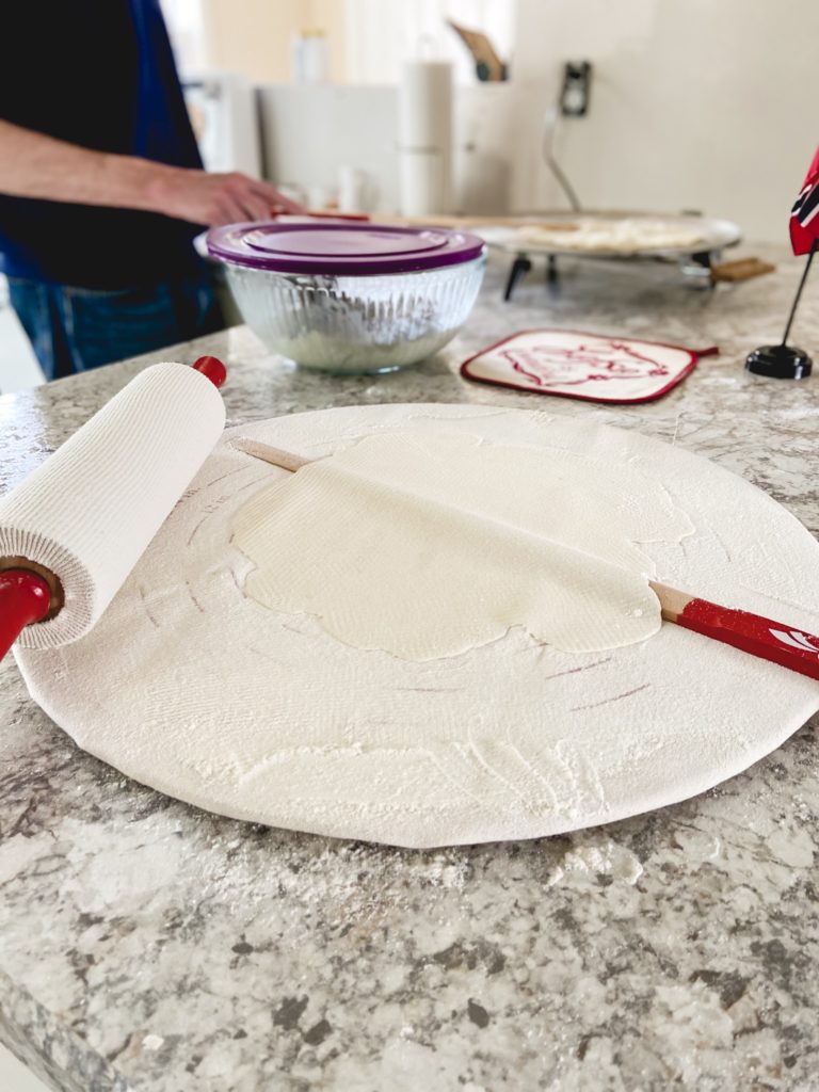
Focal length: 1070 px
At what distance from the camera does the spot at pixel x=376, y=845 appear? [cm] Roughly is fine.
~54 centimetres
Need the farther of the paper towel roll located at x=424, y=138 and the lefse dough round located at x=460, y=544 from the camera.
the paper towel roll
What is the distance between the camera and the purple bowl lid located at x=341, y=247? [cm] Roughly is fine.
~96 centimetres
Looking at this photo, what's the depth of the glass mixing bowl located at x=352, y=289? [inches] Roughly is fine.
~36 inches
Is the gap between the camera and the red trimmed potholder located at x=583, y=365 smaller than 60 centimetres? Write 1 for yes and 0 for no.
0
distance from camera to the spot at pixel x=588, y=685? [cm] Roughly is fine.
~60 centimetres
